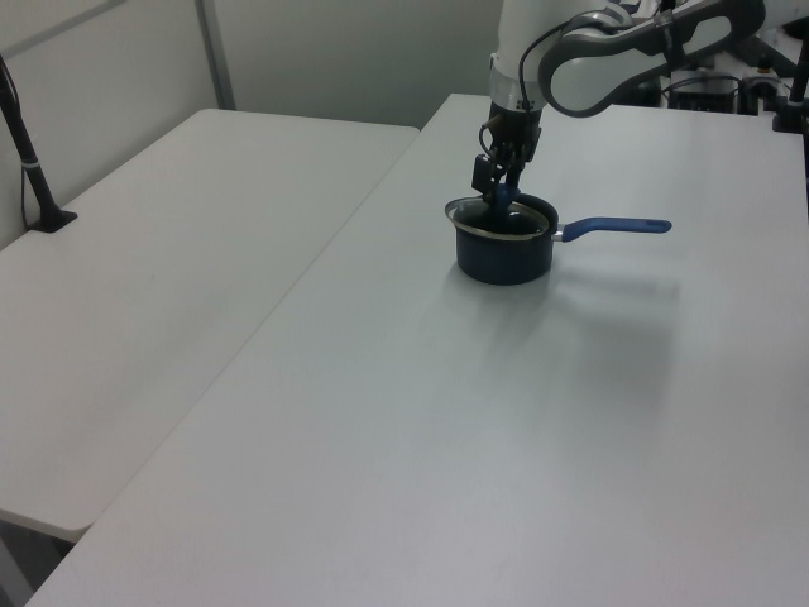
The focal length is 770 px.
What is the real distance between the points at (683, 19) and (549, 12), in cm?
17.9
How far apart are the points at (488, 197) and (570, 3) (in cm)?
31.8
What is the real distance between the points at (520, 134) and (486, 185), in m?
0.09
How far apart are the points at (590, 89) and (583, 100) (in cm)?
1.7
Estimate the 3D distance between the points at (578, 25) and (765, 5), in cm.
21.4
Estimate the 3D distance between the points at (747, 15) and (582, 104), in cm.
20.0
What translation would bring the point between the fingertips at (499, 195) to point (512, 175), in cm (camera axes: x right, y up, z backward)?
2.0, 3.3, 0.0
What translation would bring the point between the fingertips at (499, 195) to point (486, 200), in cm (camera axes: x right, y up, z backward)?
-2.6, -1.2, 3.1
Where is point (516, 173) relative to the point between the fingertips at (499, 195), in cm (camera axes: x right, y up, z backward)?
2.5, 3.3, 0.6
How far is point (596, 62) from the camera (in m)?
0.91
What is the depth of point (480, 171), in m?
1.15
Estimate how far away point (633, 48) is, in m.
0.89
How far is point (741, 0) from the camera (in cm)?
84.2
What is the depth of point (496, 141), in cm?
113.2
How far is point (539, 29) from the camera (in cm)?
99.3
